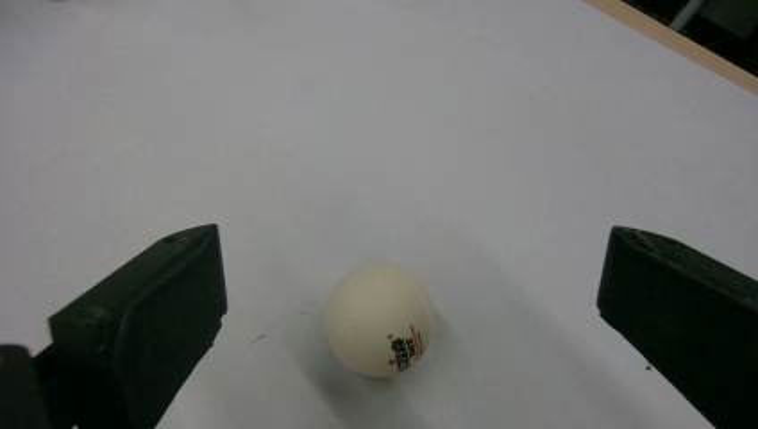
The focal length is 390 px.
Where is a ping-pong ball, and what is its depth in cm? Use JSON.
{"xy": [379, 308], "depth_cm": 12.6}
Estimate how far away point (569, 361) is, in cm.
16.2
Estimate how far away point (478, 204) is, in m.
0.201
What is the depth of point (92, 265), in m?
0.156
